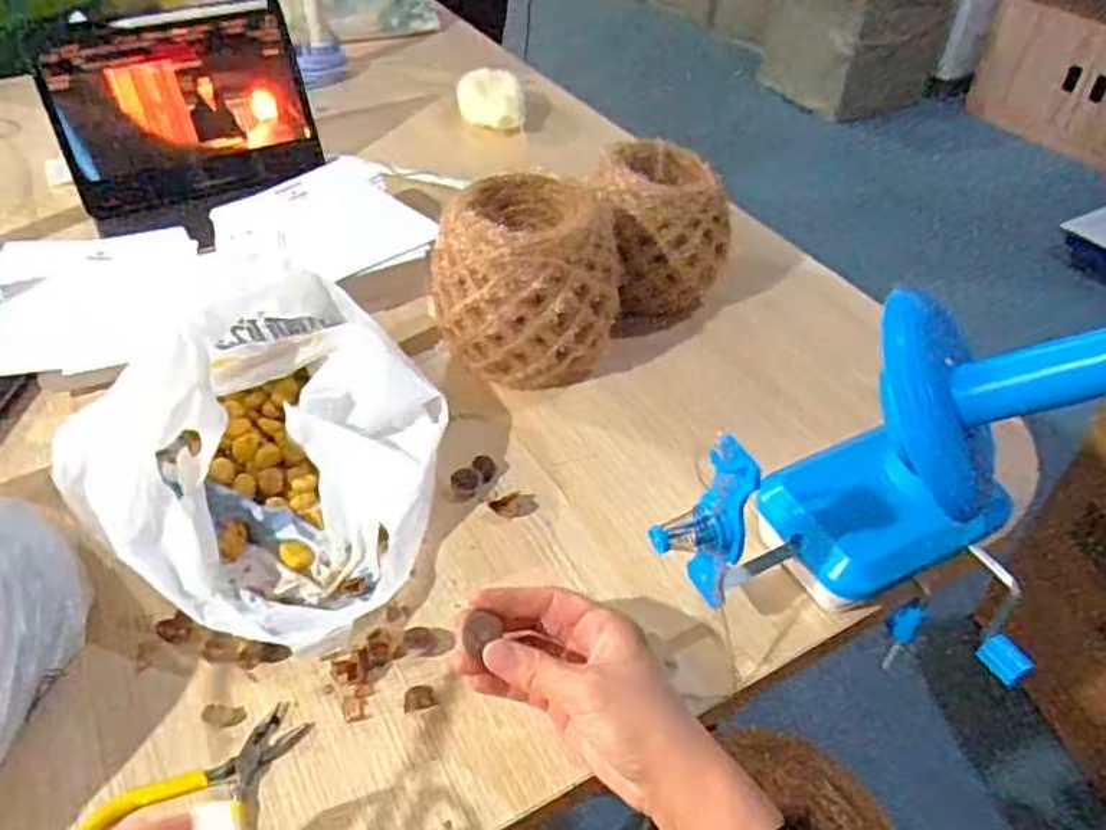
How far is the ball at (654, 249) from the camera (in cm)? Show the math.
Edge pixels: (659, 138), (659, 329)
Actual span ~ 17.3 cm
Span in the image = 329 - 138 = 191 px
Focal length ~ 810 px
Depth = focal length * actual span / span in the image = 810 * 17.3 / 191 = 73.4 cm
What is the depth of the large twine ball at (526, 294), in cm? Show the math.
Edge pixels: (525, 172), (525, 390)
Actual span ~ 18.1 cm
Span in the image = 390 - 172 = 218 px
Depth = focal length * actual span / span in the image = 810 * 18.1 / 218 = 67.3 cm
